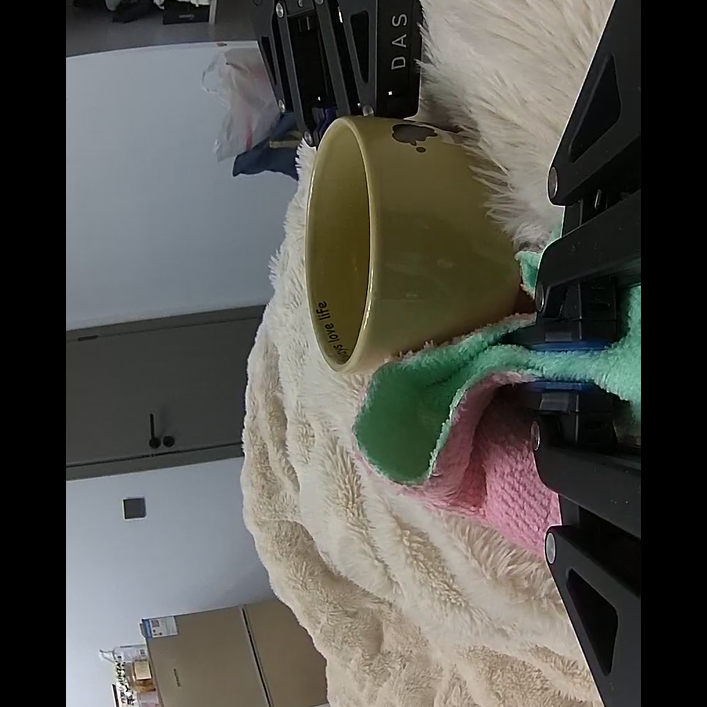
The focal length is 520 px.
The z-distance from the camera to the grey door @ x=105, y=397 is 2183mm.
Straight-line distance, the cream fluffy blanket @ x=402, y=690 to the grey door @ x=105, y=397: 1998mm.
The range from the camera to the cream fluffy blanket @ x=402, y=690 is 611mm.
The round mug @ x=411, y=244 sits 138mm from the camera.
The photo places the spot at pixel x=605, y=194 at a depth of 83mm.
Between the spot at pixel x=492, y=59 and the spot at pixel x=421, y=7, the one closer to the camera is the spot at pixel x=492, y=59.
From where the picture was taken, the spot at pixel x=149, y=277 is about 2201mm away.
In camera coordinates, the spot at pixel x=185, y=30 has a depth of 1084mm.
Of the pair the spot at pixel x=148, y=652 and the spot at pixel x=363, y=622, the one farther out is the spot at pixel x=148, y=652.
